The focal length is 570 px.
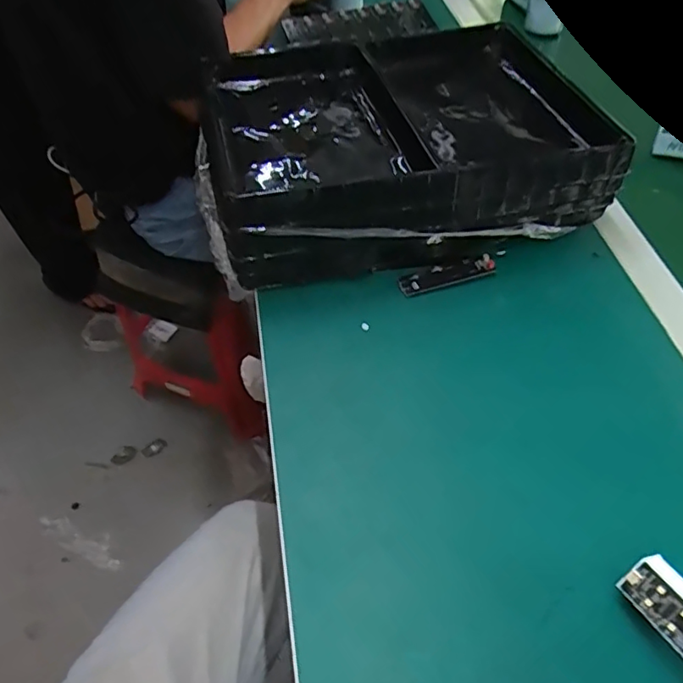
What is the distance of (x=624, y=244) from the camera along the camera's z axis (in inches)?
22.13

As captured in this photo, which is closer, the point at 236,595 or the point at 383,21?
the point at 236,595

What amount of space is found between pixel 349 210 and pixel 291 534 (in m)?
0.26

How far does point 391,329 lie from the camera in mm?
496

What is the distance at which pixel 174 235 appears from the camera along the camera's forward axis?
0.88 meters

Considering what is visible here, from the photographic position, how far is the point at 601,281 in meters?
0.53

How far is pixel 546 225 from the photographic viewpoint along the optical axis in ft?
1.82

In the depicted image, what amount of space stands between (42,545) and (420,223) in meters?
1.04

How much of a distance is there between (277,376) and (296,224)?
0.419ft

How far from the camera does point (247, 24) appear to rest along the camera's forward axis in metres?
0.72

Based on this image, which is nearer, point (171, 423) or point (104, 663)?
point (104, 663)

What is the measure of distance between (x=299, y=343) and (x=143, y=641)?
300 mm

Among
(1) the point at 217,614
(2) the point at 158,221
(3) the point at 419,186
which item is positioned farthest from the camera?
(2) the point at 158,221

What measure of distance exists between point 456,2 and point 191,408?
0.91m

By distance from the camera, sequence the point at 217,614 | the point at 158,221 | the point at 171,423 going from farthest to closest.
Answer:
the point at 171,423, the point at 158,221, the point at 217,614

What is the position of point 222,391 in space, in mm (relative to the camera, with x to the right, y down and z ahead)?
(-242, 101, 1164)

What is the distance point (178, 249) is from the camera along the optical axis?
90.6 centimetres

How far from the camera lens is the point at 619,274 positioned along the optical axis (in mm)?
534

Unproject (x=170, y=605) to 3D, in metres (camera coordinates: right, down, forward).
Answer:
(-0.159, 0.246, 0.533)

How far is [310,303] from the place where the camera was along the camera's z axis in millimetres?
518

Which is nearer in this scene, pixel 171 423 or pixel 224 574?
pixel 224 574

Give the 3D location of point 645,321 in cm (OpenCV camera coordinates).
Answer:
(26.5, -1.7, 49.9)

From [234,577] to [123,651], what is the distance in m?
0.11
